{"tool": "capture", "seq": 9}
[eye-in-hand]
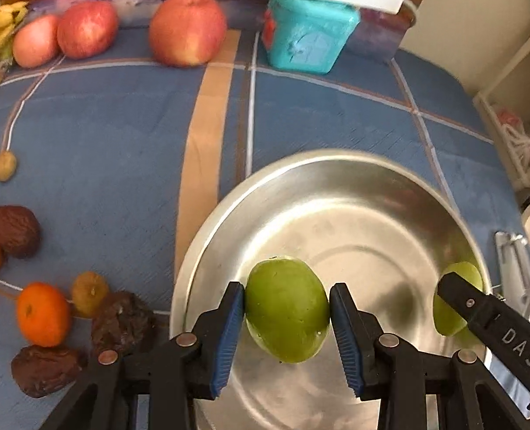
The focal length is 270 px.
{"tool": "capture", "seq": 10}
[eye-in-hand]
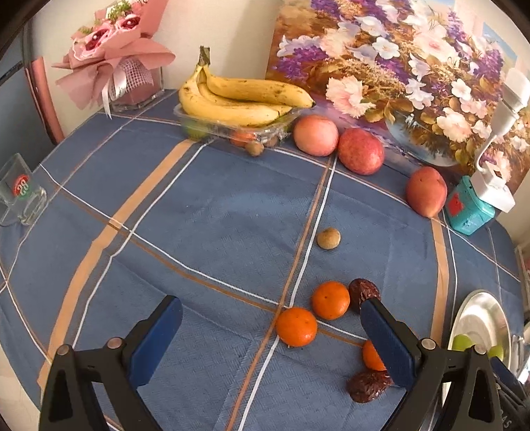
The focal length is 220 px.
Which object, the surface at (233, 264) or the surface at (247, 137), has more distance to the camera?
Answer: the surface at (247, 137)
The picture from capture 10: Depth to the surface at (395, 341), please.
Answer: about 0.065 metres
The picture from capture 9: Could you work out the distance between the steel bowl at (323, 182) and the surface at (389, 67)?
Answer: about 0.258 metres
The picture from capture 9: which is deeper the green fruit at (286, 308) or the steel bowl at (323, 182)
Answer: the steel bowl
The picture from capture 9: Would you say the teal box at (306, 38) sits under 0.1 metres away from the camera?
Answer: no
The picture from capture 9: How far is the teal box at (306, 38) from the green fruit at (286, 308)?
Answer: about 0.231 metres
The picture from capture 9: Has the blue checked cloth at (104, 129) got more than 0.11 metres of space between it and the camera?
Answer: yes
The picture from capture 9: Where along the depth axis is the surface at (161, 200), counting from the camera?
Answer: about 0.168 metres
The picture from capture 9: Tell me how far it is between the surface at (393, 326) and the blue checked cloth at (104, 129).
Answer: about 0.266 metres
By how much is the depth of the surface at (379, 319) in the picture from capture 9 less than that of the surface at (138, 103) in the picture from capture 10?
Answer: 0.238 metres
